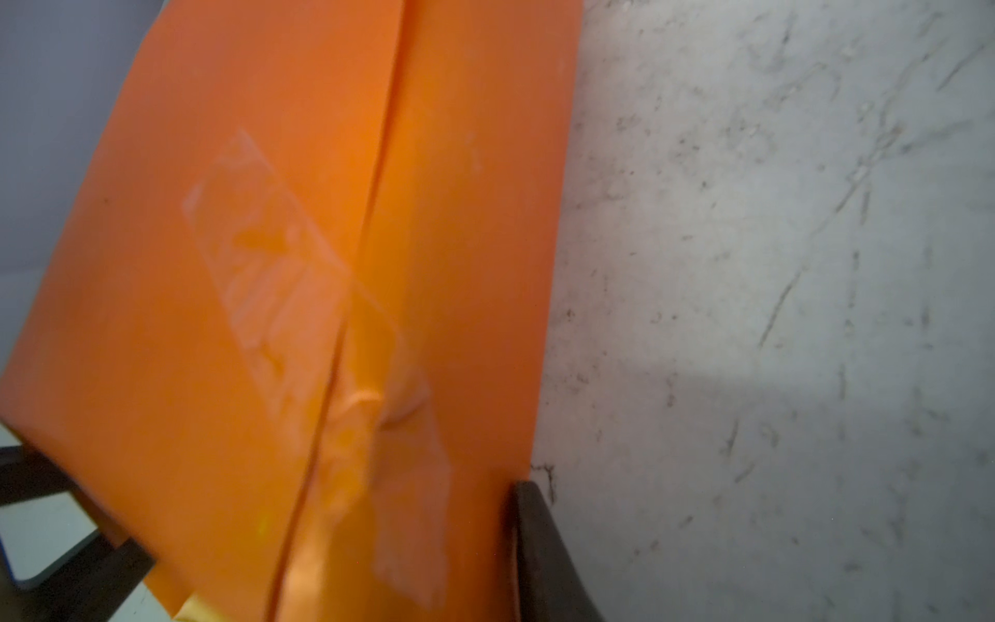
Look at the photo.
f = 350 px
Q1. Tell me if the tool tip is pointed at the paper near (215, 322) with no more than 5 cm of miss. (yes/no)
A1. No.

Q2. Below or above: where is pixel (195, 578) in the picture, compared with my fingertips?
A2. Below.

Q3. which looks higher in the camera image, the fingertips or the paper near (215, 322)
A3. The paper near (215, 322).

